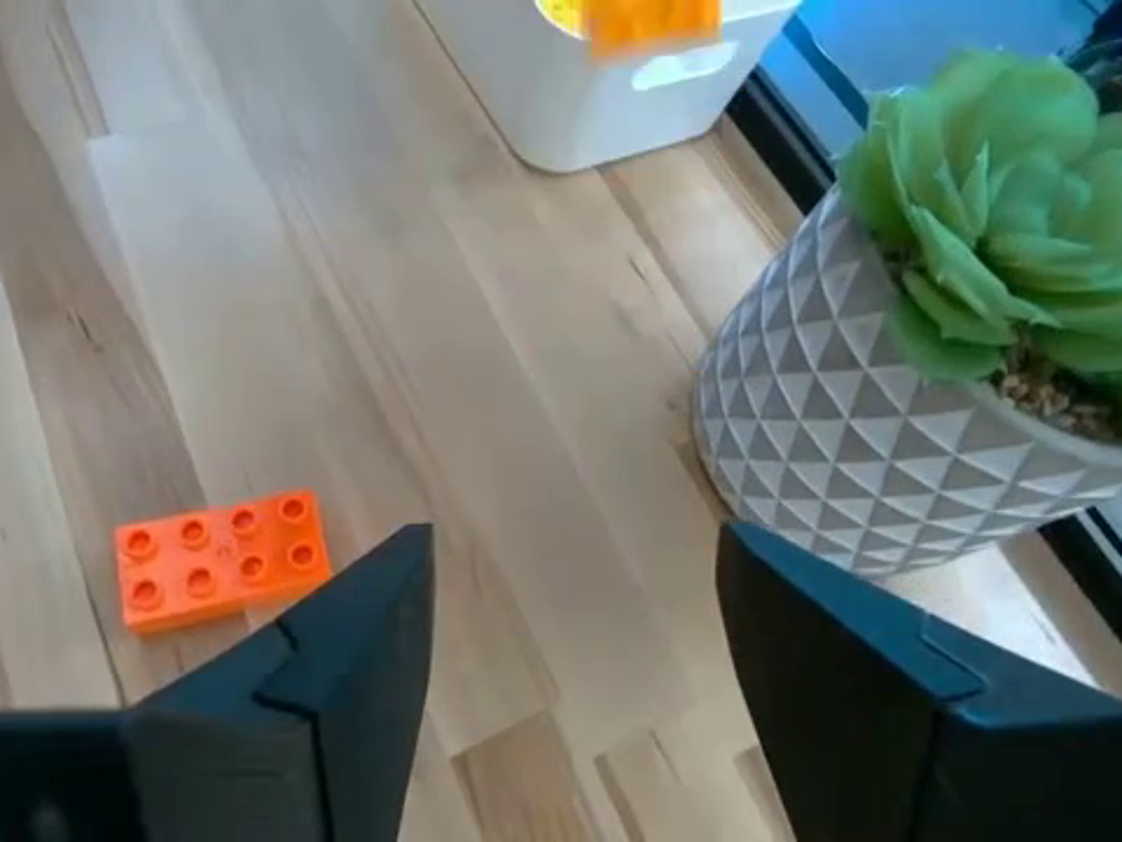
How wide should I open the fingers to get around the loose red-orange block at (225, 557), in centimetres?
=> It's about 3.4 centimetres across.
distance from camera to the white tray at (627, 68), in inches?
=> 12.6 inches from the camera.
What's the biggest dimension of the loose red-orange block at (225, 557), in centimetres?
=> About 6.4 centimetres.
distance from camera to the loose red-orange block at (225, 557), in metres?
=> Close to 0.243 metres.
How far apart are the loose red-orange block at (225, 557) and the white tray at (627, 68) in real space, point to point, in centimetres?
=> They're about 25.2 centimetres apart.
